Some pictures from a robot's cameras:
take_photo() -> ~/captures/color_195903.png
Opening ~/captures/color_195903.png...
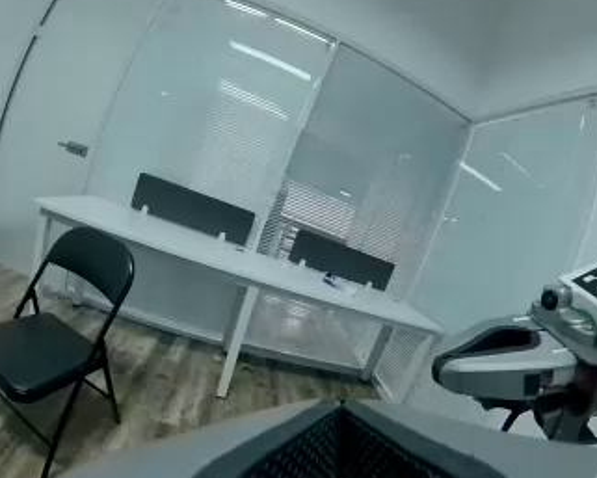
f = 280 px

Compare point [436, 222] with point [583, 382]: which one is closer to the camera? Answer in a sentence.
Point [583, 382] is nearer.
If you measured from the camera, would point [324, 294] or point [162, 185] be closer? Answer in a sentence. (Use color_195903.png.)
That's point [324, 294].
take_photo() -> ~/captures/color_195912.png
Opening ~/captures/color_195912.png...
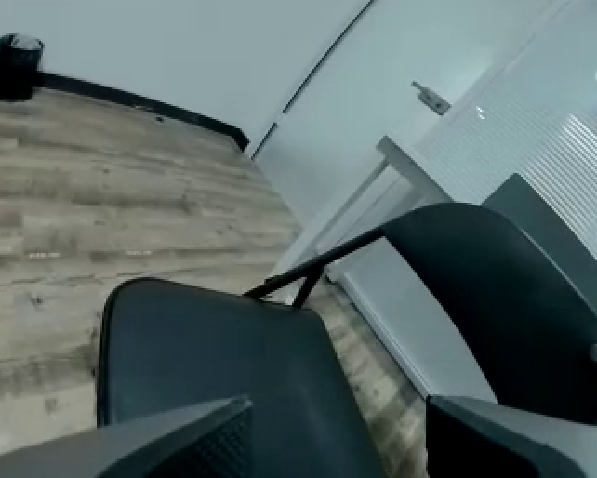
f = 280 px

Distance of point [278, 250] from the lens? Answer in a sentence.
I'd say 1.39 m.
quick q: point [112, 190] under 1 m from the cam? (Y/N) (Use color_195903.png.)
N
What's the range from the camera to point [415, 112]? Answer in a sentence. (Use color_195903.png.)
I'd say 1.95 m.
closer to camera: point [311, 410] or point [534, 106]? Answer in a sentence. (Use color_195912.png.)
Point [311, 410] sits closer.
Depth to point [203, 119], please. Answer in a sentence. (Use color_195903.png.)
I'd estimate 1.77 m.
